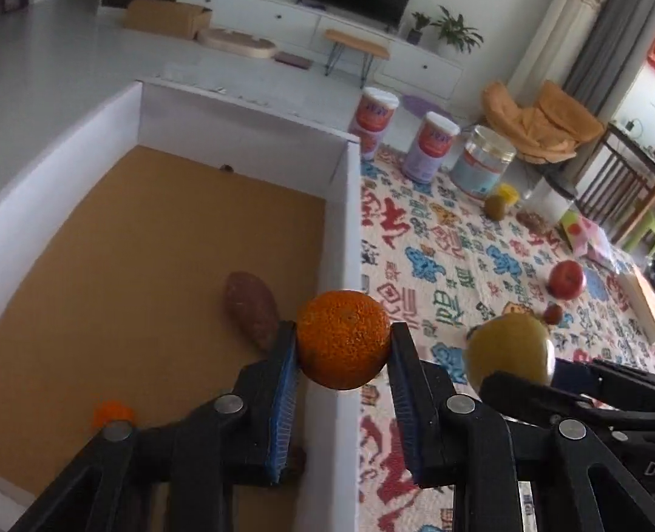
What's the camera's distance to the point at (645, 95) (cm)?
176.2 centimetres

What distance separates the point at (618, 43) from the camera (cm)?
170.6 centimetres

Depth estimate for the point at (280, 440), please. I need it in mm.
76 millimetres

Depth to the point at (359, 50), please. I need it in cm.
248.0 centimetres

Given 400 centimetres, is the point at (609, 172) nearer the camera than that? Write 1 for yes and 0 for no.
1

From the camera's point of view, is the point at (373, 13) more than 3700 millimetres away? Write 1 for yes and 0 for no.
0

